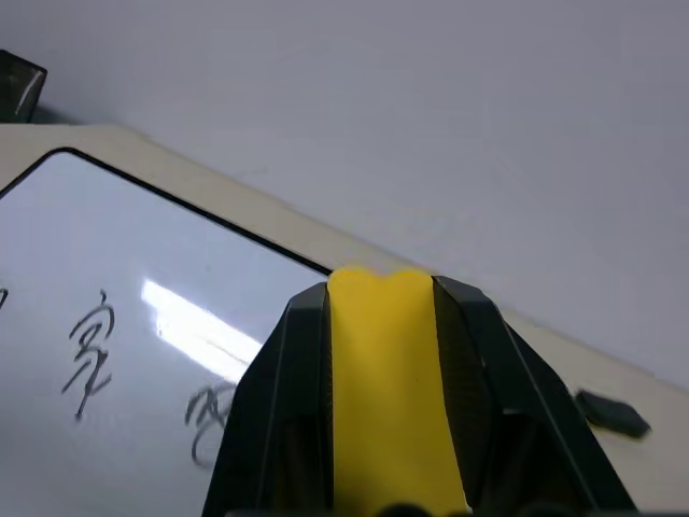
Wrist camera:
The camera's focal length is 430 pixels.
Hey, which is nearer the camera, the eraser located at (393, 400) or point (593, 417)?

The eraser located at (393, 400), it seems.

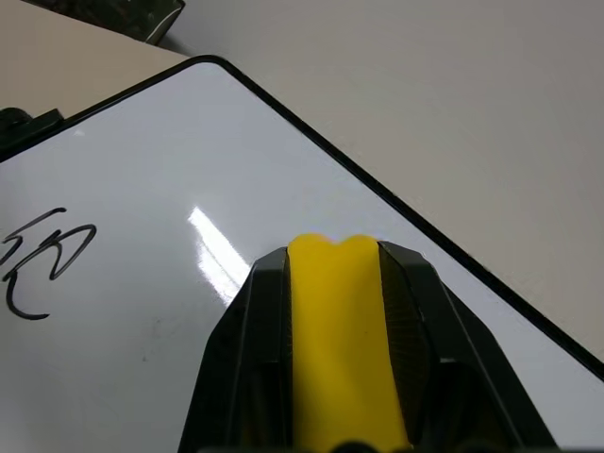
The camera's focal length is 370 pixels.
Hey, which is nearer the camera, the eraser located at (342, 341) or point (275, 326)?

Point (275, 326), it seems.

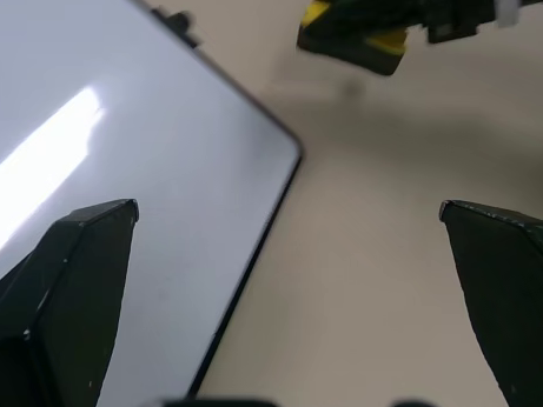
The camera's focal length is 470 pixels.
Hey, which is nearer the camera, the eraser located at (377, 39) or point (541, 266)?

Point (541, 266), it seems.

